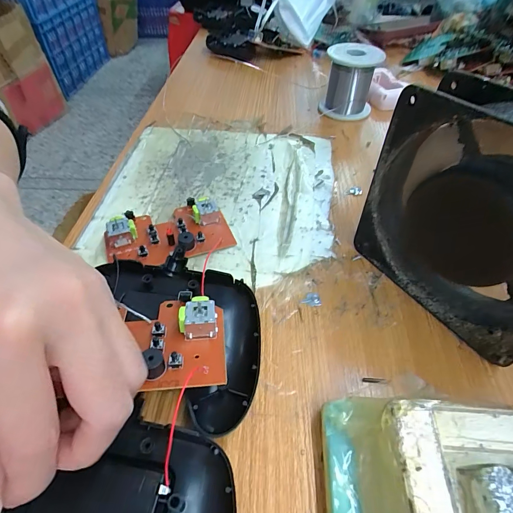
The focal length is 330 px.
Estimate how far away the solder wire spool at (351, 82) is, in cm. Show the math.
Edges: (357, 42), (346, 120)
Real size ≈ 9.0 cm
Size in pixels = sqrt((357 - 346)^2 + (120 - 42)^2) = 79 px
Distance = focal length * real size / size in pixels = 330 * 9.0 / 79 = 37.6 cm
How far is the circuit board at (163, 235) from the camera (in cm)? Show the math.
Edges: (104, 243), (230, 228)
Real size ≈ 9.4 cm
Size in pixels = sqrt((230 - 104)^2 + (243 - 228)^2) = 127 px
Distance = focal length * real size / size in pixels = 330 * 9.4 / 127 = 24.4 cm
